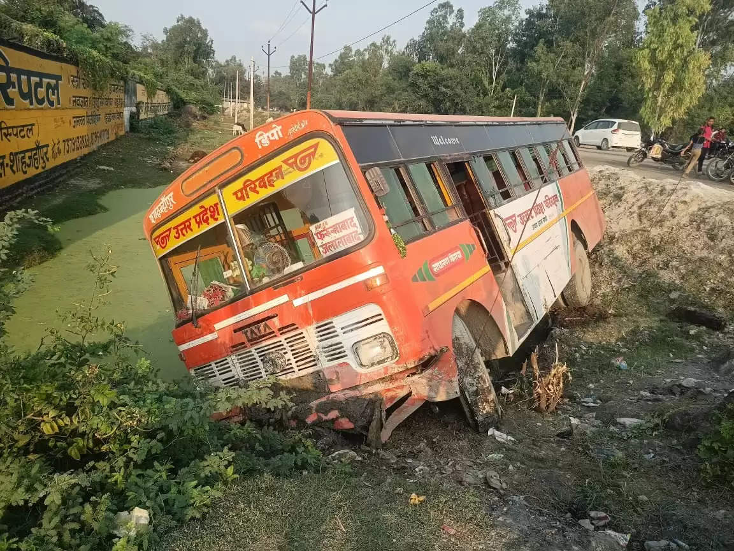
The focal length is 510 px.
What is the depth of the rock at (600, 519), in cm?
310.9
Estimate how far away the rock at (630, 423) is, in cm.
455.1
